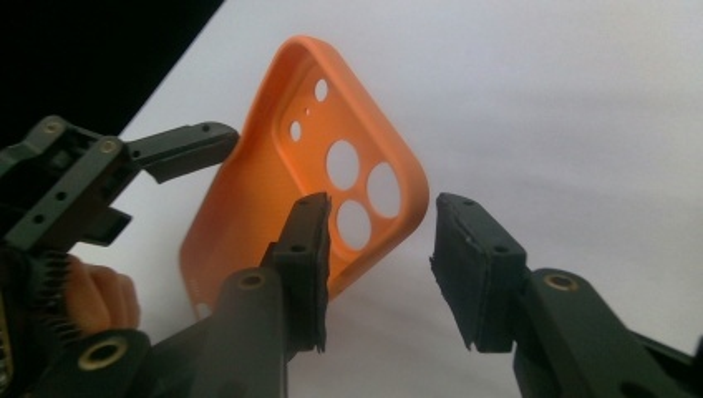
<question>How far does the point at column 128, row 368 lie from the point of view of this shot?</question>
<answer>Around 2.0 in</answer>
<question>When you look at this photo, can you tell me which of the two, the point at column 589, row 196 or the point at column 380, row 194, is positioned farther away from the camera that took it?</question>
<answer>The point at column 380, row 194</answer>
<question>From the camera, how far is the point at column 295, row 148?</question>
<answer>Around 5.3 in</answer>
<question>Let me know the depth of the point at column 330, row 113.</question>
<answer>Around 4.7 in</answer>
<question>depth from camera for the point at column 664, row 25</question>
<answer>Around 8.1 in</answer>
